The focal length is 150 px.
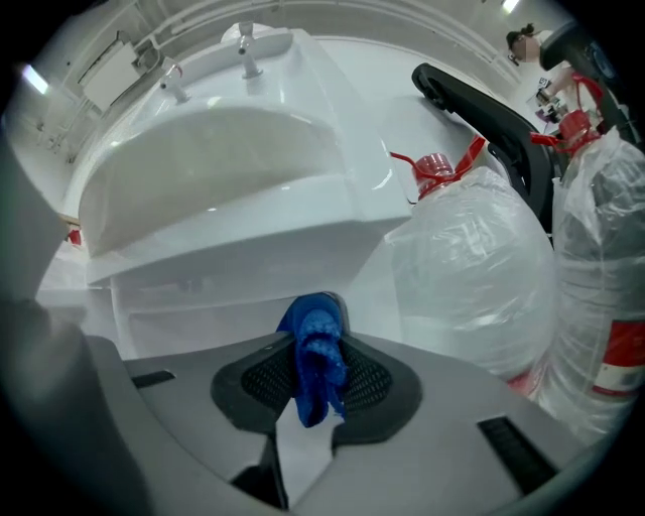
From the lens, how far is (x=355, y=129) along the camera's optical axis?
75 millimetres

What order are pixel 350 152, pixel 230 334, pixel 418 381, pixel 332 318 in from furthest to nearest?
1. pixel 230 334
2. pixel 332 318
3. pixel 350 152
4. pixel 418 381

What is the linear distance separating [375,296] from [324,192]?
83 mm

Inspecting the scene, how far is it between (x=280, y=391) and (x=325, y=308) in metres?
0.062

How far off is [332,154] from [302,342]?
0.107 metres

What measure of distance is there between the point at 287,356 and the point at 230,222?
8.1 centimetres

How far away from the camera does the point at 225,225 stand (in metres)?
0.061

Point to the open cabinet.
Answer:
[202,298]

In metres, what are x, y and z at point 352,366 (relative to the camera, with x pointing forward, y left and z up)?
(0.081, -0.018, -0.068)

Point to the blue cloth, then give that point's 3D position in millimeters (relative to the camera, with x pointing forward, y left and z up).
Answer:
(314, 328), at (88, 5, -44)

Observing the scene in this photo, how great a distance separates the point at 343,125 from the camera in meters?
0.074

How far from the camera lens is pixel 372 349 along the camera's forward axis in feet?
0.244

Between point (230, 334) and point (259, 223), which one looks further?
point (230, 334)

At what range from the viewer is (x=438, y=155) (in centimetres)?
16.1

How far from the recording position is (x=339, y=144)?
0.071 m

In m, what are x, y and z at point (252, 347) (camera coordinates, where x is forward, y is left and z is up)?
(0.071, 0.039, -0.050)

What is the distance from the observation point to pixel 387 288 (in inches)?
4.39

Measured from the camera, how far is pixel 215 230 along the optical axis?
0.197ft

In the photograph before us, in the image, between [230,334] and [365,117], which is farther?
[230,334]
